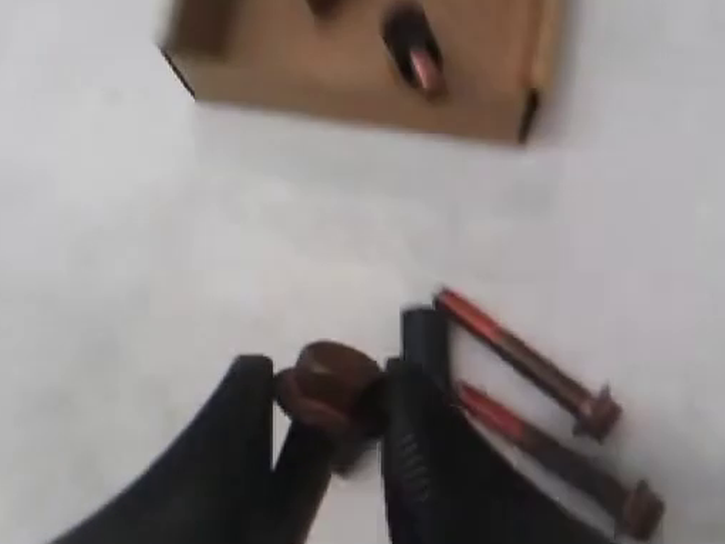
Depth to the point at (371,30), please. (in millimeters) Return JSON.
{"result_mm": 311}
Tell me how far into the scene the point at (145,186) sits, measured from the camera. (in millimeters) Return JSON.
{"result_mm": 306}
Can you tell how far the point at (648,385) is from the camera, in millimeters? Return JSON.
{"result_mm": 263}
